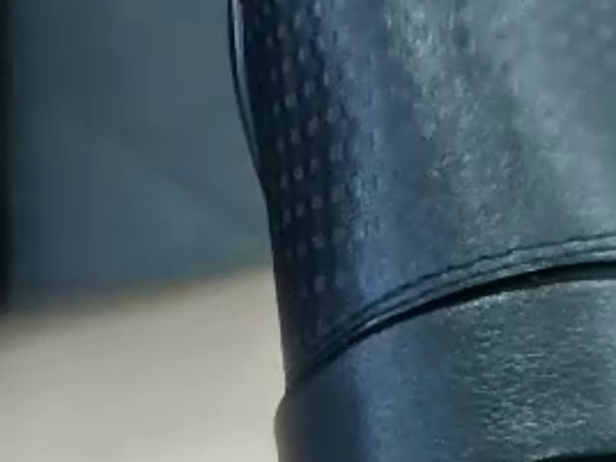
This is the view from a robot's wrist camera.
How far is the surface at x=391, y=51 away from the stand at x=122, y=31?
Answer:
24.4 cm.
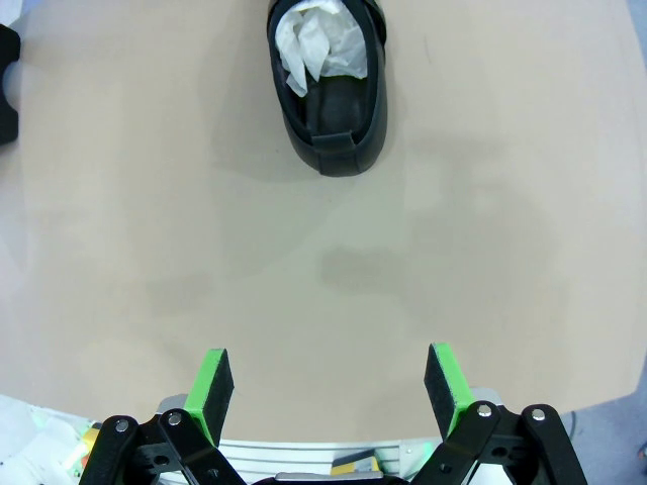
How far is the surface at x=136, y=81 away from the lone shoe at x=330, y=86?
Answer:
20.7 cm.
